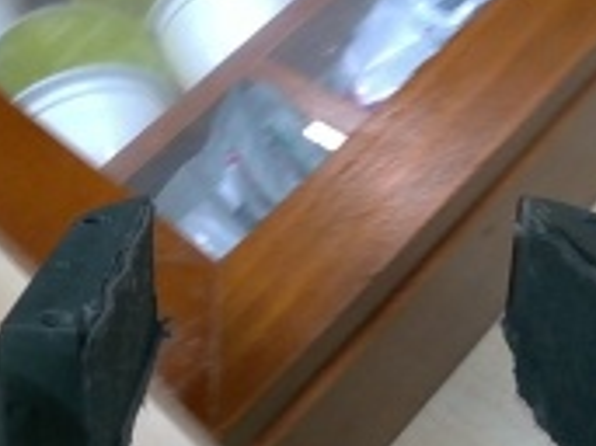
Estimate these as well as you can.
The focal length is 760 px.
**How much further from the camera does point (x=259, y=29) appear to be than point (x=242, y=193) in m? Tell me briefly.**
Depth difference is 0.028 metres.

**the camera and point (x=165, y=189) less than 0.06 metres apart?**
no

**Compute the norm of the vector from point (x=242, y=193) to point (x=291, y=290). Answer in m. Tell me briefly.**
Just about 0.033 metres.

**Point (x=15, y=430) vs point (x=200, y=245): is the first one farther from the camera?**
no

**Work out how far point (x=291, y=290) is from the camera's viewpoint. Answer in m. Tell me briefly.**
It's roughly 0.120 metres from the lens.

**what depth is point (x=524, y=40) at
Answer in m. Tell me briefly.**
That's 0.141 metres.

**Estimate how far point (x=524, y=40) lies from point (x=200, y=245) in the physical scene. Answer in m. Tell me briefly.**
Around 0.071 metres, point to point.

